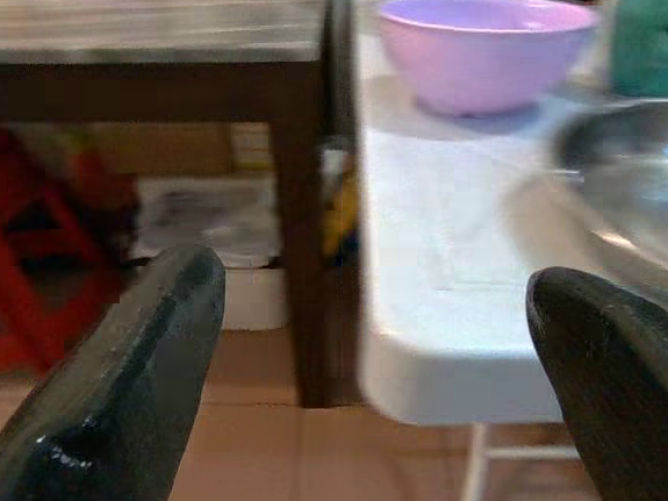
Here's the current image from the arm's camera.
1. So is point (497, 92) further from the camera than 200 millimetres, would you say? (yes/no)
yes
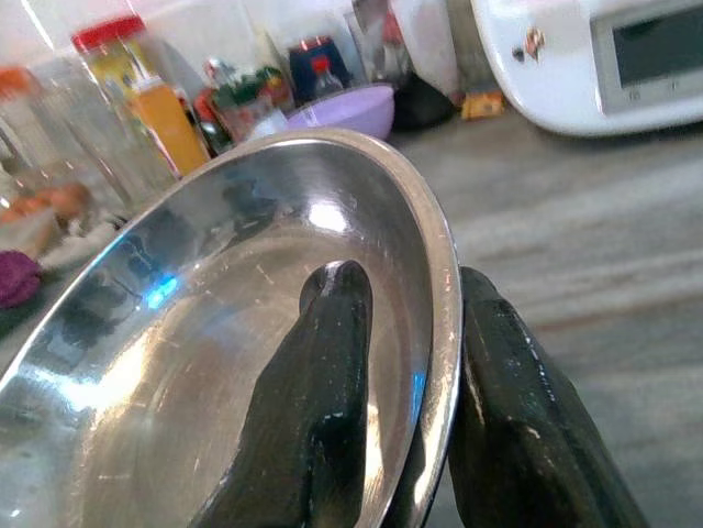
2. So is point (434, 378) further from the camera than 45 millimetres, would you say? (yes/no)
yes
